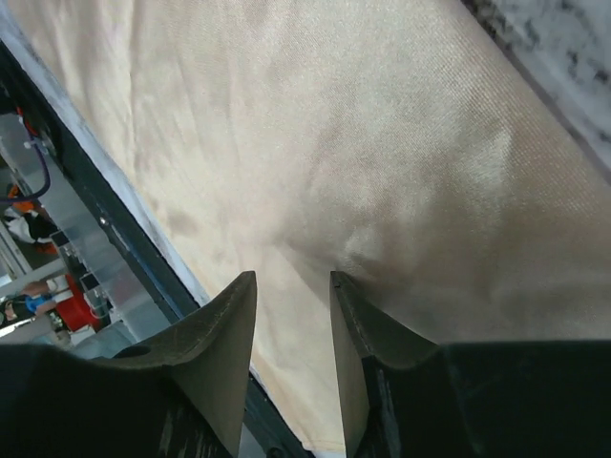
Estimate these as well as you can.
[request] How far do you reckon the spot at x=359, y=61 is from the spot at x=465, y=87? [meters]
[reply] 0.029
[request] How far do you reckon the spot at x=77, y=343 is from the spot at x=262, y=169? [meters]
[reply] 1.105
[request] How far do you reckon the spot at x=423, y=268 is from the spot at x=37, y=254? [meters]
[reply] 2.258
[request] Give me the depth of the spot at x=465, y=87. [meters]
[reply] 0.081
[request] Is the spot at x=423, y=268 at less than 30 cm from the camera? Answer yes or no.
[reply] yes
